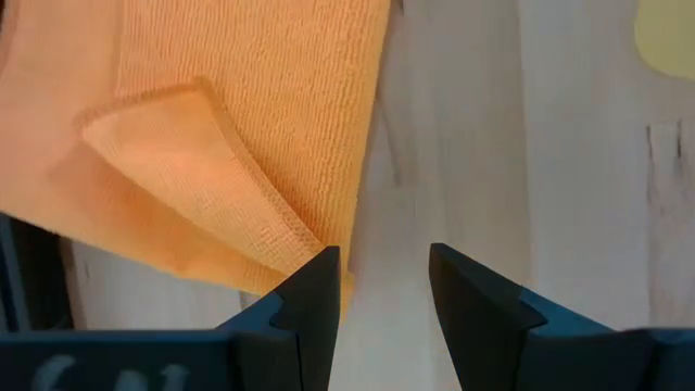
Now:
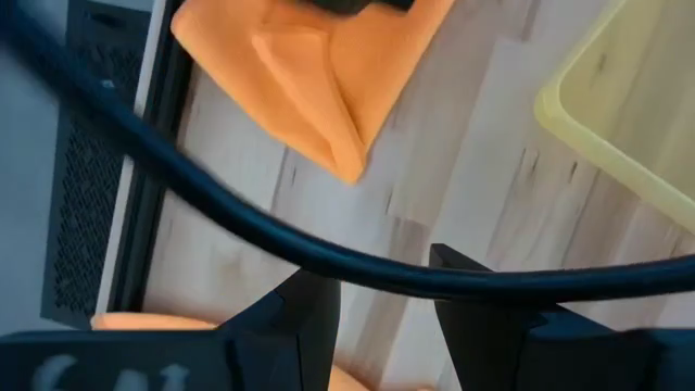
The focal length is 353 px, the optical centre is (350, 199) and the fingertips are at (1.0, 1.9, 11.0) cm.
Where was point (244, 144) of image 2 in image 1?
[154, 295]
